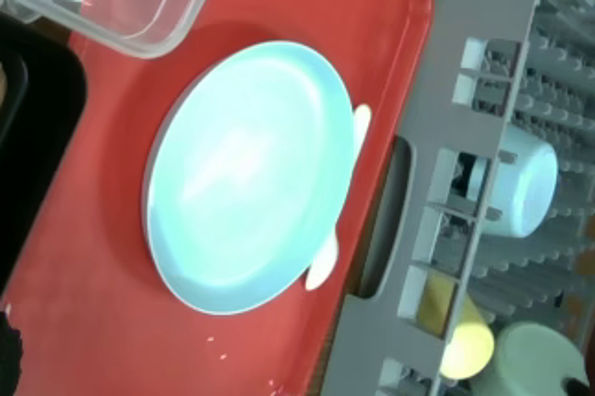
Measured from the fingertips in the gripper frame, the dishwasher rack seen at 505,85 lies 0.16 metres right, 0.12 metres down and 0.38 metres forward.
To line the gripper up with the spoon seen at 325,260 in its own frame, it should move 0.02 metres right and 0.24 metres down.
